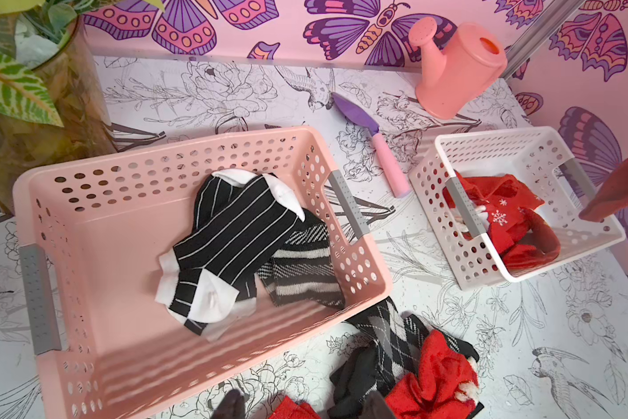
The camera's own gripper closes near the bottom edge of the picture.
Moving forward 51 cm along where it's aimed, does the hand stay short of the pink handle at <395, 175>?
No.
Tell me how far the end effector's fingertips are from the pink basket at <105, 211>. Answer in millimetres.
327 mm.
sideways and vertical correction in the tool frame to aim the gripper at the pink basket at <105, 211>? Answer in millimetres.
218 mm left, then 35 mm down.
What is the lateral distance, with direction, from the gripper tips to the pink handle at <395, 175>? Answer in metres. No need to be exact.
0.14 m right.
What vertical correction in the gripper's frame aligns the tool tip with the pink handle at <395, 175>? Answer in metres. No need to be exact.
0.04 m down.
